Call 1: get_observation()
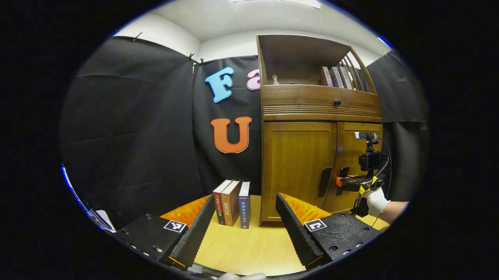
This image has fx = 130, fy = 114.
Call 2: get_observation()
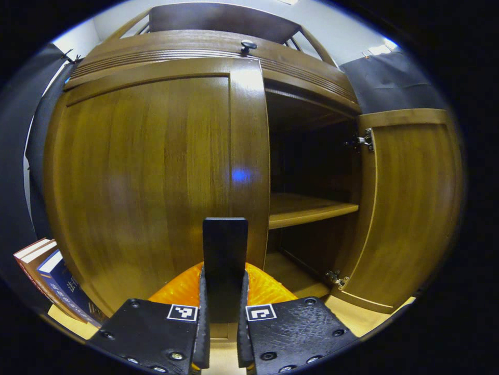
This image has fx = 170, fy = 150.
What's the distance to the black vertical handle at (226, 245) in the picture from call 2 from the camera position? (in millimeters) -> Around 109 mm.
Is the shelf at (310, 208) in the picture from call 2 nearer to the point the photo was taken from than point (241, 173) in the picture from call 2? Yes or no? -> no
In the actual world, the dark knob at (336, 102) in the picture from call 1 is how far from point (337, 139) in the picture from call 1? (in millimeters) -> Around 149 mm.
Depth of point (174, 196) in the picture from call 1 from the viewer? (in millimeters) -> Approximately 659 mm.
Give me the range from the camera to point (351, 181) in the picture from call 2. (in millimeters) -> Approximately 312 mm.
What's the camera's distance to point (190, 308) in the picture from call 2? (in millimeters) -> About 64 mm.
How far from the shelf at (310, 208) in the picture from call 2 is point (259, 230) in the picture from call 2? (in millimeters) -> Roughly 174 mm in a straight line.
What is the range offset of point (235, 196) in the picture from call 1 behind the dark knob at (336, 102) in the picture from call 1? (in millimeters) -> Depth difference is 176 mm.
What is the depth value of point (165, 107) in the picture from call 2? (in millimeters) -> Its depth is about 131 mm.
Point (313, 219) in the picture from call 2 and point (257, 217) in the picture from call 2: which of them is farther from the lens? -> Point (313, 219) in the picture from call 2 is the more distant one.
